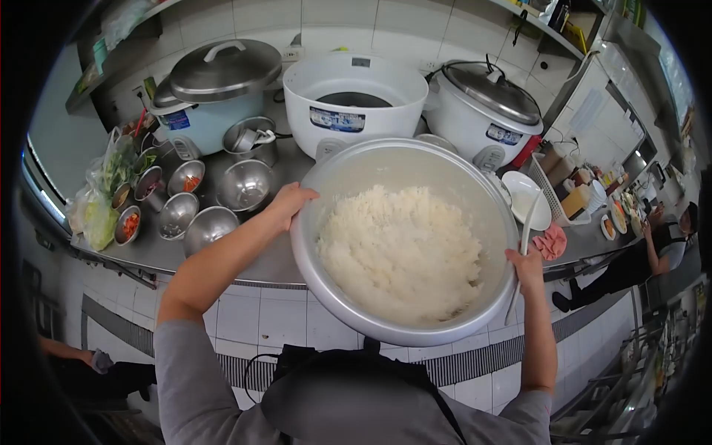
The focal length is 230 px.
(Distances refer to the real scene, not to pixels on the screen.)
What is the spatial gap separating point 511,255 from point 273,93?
1067 millimetres

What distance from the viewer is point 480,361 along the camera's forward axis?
121.8 centimetres

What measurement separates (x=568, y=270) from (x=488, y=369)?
1.280 metres

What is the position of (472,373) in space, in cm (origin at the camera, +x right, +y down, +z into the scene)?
(71.4, 104.6, 117.7)

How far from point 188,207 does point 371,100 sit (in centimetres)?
71.1

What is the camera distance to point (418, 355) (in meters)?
1.204

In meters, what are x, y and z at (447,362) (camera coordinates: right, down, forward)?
(0.522, 0.923, 1.206)

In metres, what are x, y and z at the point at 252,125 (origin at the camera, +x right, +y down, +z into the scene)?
(-0.379, -0.312, 0.638)

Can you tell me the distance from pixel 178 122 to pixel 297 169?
472 millimetres

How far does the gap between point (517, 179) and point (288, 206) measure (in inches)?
30.74

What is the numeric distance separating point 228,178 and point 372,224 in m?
0.421

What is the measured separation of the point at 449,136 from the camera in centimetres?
71.6

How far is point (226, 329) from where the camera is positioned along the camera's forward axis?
1098 millimetres

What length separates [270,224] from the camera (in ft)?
1.073

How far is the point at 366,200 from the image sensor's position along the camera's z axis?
590mm

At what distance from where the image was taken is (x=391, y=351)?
1.201 m

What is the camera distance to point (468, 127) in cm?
63.5

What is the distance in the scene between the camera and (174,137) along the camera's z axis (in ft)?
1.672
